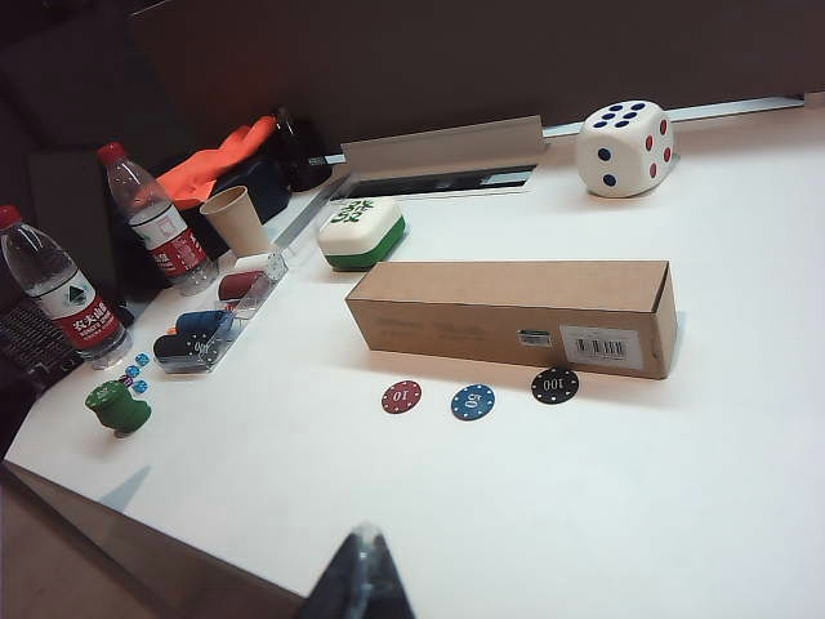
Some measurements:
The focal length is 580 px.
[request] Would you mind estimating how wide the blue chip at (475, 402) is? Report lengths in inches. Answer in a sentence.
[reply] To grasp the blue chip at (475, 402), the gripper must open about 1.5 in.
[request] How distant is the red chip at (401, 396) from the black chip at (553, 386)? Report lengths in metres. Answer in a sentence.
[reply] The estimated distance from the red chip at (401, 396) to the black chip at (553, 386) is 0.140 m.
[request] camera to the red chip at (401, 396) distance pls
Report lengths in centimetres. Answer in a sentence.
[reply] The camera is separated from the red chip at (401, 396) by 53.8 cm.
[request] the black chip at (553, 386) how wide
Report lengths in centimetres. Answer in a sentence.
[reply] The black chip at (553, 386) is roughly 3.9 cm across.
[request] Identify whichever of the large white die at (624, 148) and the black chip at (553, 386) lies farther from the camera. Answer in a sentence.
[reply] As for the large white die at (624, 148) and the black chip at (553, 386), the farther away is the large white die.
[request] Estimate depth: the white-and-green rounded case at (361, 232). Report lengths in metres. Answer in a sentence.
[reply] The estimated depth of the white-and-green rounded case at (361, 232) from the camera is 0.714 m.
